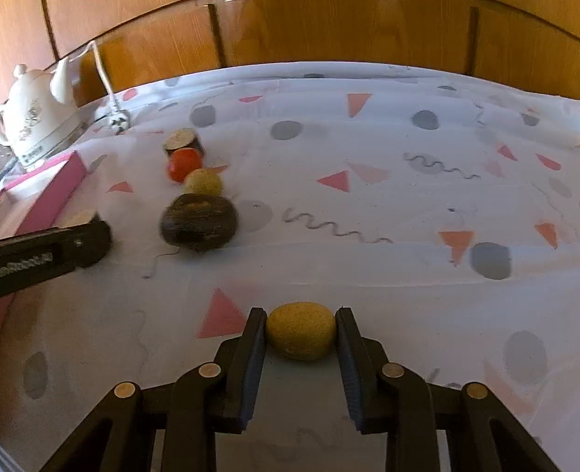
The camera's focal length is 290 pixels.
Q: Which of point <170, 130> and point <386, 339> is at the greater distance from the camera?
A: point <170, 130>
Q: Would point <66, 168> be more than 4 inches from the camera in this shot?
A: yep
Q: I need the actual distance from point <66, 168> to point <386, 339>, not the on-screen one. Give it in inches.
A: 12.5 inches
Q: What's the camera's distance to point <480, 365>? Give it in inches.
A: 3.9 inches
